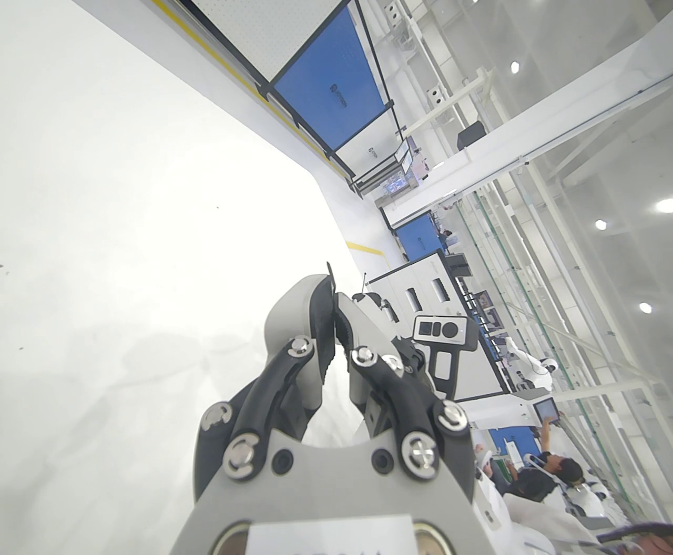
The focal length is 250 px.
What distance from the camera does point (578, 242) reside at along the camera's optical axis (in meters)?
4.052

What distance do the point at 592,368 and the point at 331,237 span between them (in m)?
5.968

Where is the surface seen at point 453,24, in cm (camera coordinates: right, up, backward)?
(210.3, 476.0, -404.3)

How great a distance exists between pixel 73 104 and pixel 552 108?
4.347 m

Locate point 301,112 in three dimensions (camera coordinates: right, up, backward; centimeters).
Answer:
(-33.0, 183.6, -238.8)

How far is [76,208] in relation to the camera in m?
0.177

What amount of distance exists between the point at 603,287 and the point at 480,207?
2456 mm

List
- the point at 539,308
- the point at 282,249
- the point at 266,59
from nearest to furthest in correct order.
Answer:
the point at 282,249
the point at 266,59
the point at 539,308

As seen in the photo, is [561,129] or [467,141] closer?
[561,129]

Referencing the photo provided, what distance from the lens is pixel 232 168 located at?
0.364 meters

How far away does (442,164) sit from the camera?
347.4 cm

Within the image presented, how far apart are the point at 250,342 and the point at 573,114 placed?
4.343 m

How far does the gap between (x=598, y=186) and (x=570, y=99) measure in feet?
5.242

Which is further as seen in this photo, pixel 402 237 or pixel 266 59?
pixel 402 237

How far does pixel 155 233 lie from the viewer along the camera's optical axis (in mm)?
223

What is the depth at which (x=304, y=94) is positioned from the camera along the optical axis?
2215 mm

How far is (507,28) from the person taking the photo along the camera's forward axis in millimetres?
3365

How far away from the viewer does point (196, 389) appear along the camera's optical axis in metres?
0.200

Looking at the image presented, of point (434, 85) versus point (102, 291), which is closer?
point (102, 291)

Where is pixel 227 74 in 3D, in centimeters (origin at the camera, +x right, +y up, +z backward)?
(-78.7, 161.2, -172.2)

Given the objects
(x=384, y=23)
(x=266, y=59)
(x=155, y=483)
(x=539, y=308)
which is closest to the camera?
(x=155, y=483)

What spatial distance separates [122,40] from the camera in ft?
0.903

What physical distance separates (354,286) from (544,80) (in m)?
4.947
